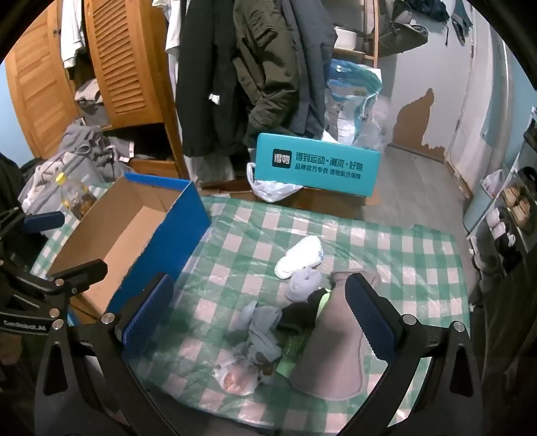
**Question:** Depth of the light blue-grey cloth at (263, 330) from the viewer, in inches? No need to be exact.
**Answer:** Depth: 10 in.

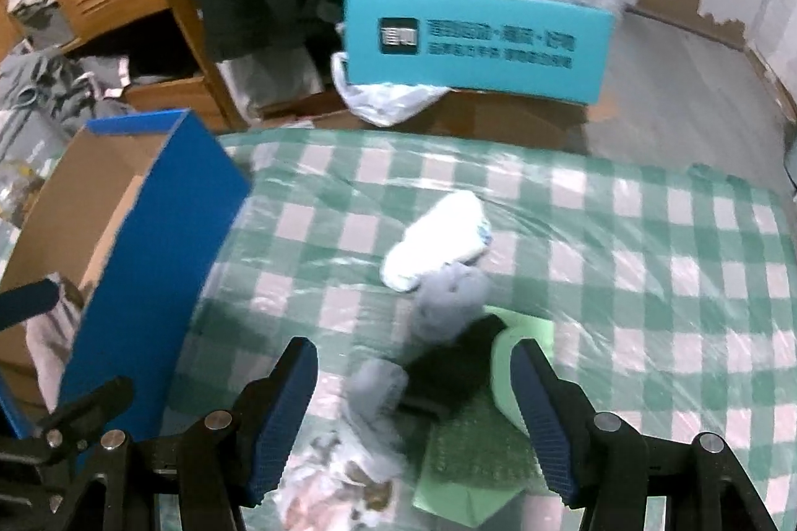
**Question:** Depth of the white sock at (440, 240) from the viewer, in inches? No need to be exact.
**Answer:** Depth: 11 in.

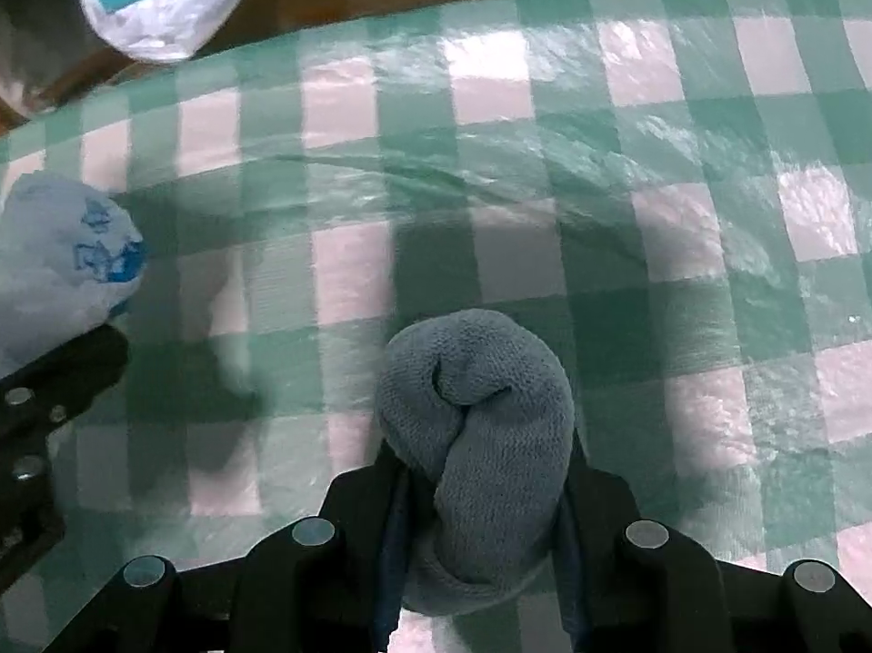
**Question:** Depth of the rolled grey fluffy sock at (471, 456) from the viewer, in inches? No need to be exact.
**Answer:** Depth: 4 in.

